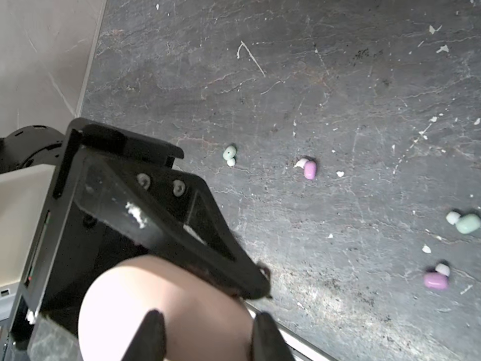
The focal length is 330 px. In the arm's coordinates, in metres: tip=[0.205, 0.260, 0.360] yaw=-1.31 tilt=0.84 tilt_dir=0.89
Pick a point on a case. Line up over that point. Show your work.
Case: pixel (166, 299)
Where the gripper would land: (205, 328)
Gap right in the image: about -0.011 m
Gap up in the image: about 0.007 m
Image right, in the arm's axes = (cos(yaw), sin(yaw)) = (cos(-1.31), sin(-1.31)) = (0.258, -0.966)
Image up, in the arm's axes = (-sin(yaw), cos(yaw)) = (0.966, 0.258)
Move = gap right * image right + gap up * image up = -0.011 * (0.258, -0.966) + 0.007 * (0.966, 0.258) = (0.004, 0.012) m
Goal = tip + move = (0.205, 0.260) + (0.004, 0.012) = (0.209, 0.272) m
Distance to move = sqrt(0.004^2 + 0.012^2) = 0.013 m
Lined up before moving (within 0.02 m)? 0.013 < 0.02, so yes
